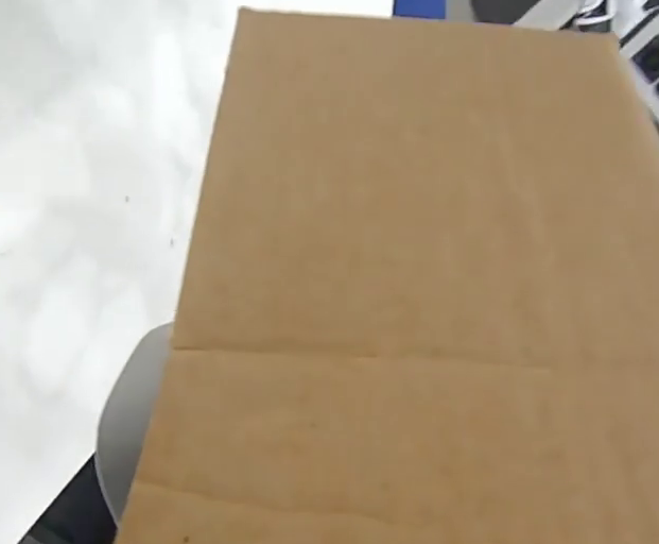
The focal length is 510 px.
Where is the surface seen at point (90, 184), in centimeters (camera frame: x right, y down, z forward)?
(-12.6, -4.6, 27.9)

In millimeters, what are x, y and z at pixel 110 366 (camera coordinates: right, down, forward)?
(-145, 61, 329)

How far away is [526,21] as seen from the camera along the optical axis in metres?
0.183

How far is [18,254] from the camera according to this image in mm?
249

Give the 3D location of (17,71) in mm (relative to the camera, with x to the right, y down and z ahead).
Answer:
(-132, -84, 228)

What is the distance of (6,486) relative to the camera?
271 millimetres

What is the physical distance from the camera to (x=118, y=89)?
0.921ft

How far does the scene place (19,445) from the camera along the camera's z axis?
0.898 ft

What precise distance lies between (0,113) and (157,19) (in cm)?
10.5

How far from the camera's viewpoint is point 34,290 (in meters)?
0.262

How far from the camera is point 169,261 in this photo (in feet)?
1.169

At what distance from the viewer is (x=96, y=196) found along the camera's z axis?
0.933 feet

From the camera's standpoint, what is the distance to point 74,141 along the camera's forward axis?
26.4 centimetres
